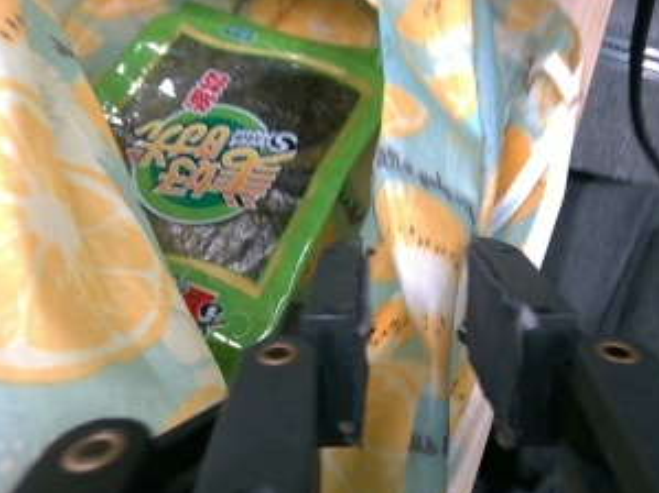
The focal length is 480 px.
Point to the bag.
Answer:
(23, 252)

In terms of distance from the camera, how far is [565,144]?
0.16 m

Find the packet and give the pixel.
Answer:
(230, 166)

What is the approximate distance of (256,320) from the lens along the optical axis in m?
0.15

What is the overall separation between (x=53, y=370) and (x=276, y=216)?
0.09m

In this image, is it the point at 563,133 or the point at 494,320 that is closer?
the point at 494,320

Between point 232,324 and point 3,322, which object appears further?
point 232,324

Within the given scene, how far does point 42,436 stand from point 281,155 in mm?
117

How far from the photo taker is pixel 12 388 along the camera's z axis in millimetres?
82

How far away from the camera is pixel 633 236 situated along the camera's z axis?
0.755 feet

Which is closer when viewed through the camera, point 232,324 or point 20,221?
point 20,221

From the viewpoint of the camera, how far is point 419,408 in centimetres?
11.2

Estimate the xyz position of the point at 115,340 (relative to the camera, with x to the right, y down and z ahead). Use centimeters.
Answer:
(-4.1, 1.8, 9.8)

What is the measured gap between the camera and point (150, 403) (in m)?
0.09

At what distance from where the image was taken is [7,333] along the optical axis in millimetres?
85

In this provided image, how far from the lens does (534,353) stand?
0.231ft

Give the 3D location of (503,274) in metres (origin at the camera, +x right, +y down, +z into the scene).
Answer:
(0.031, 0.005, 0.083)

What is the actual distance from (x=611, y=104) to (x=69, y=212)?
3.628 ft
